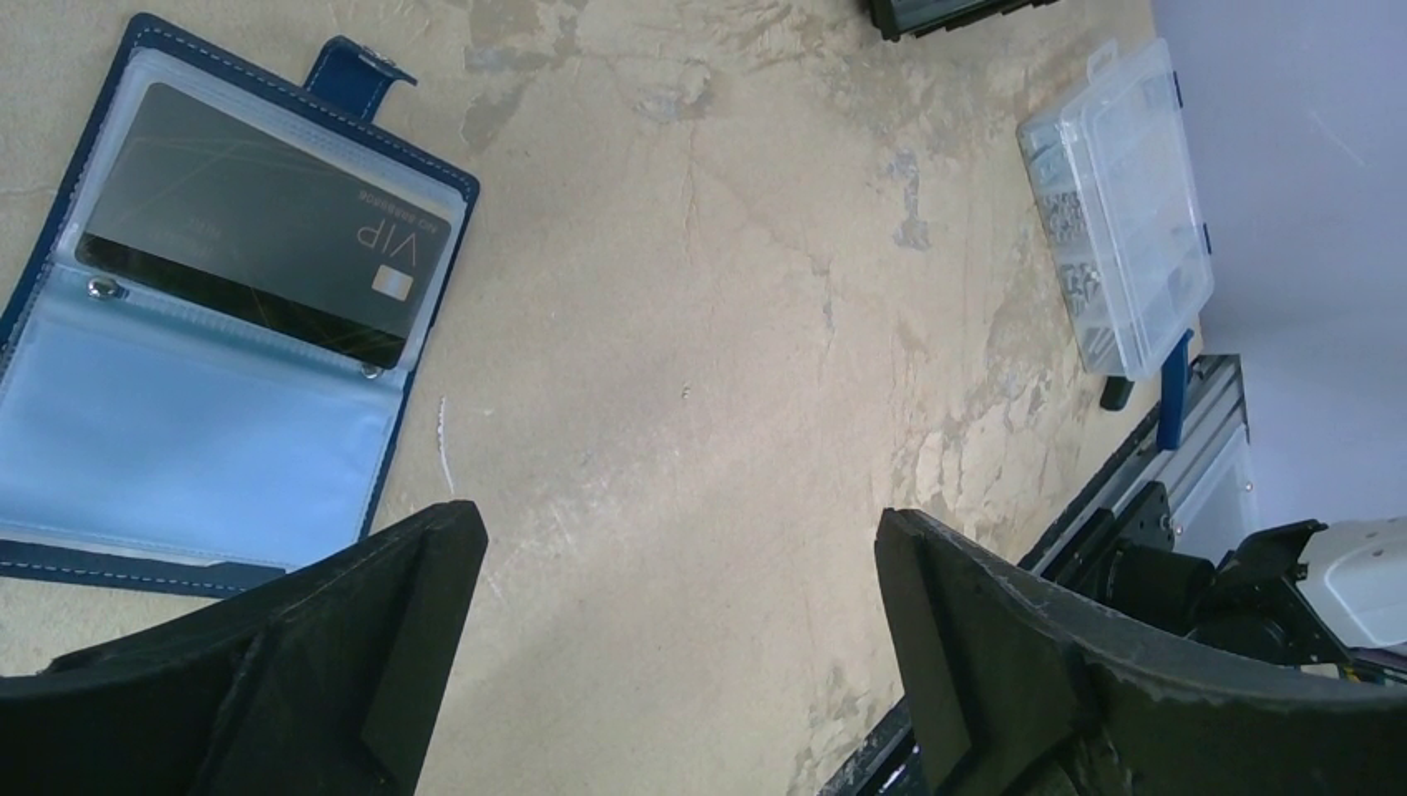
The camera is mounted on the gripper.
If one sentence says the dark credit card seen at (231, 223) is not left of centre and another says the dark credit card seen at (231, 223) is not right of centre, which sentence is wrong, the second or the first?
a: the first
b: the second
a
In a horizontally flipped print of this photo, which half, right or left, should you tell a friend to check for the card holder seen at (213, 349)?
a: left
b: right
b
